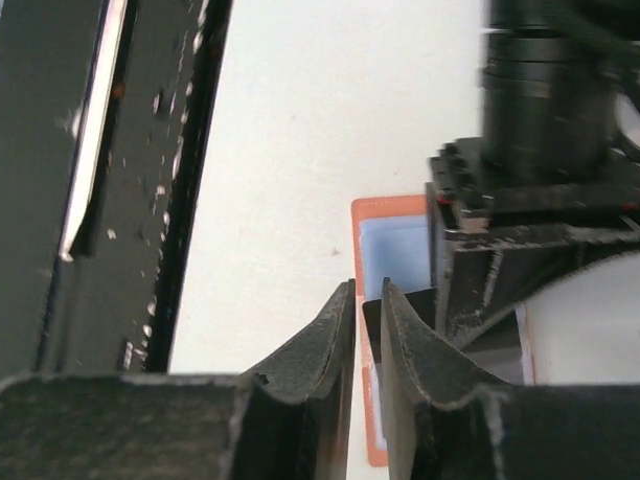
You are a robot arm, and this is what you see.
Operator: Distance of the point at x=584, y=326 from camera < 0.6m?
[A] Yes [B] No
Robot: A
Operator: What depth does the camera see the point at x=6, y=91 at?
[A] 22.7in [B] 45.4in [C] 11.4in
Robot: C
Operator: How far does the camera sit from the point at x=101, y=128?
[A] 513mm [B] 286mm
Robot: B
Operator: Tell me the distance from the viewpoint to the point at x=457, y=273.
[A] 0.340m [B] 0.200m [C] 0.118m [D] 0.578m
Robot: B
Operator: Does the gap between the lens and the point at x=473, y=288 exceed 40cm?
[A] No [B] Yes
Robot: A
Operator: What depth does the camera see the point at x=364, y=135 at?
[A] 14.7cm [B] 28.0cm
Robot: B
